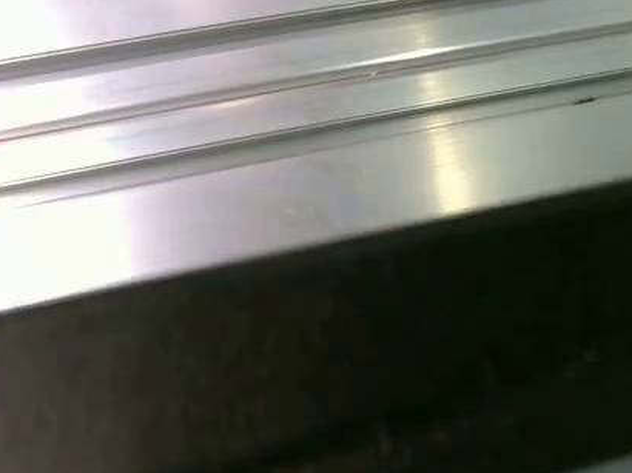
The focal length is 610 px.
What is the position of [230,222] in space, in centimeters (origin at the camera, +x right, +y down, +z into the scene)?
(-2.7, -0.4, 19.3)

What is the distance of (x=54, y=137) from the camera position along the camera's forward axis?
0.640 ft

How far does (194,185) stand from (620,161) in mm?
143

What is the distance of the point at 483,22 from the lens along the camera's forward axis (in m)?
0.22

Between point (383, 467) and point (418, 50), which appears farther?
point (418, 50)

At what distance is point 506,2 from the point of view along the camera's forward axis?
0.22 metres

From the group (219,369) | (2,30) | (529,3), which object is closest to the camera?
(219,369)

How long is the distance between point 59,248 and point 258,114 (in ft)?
0.25

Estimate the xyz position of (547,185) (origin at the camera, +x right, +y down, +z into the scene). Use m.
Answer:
(0.077, -0.017, 0.203)

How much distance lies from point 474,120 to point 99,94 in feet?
0.41

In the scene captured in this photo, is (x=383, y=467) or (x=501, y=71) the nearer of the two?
(x=383, y=467)

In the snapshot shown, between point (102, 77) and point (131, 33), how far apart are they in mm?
18

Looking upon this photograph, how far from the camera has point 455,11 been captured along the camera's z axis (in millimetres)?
215

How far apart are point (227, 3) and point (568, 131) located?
0.12 metres

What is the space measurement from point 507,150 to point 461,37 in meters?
0.04

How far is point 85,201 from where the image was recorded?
19.1 cm

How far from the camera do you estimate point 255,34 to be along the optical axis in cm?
20.7

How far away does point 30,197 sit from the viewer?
0.19 metres

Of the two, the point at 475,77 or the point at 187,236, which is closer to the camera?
the point at 187,236

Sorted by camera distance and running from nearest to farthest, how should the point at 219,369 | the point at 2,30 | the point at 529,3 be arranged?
the point at 219,369, the point at 2,30, the point at 529,3

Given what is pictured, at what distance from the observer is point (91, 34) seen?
0.20 meters

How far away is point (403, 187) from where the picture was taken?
201 millimetres

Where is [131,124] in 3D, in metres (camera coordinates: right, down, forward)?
(-0.059, -0.036, 0.198)
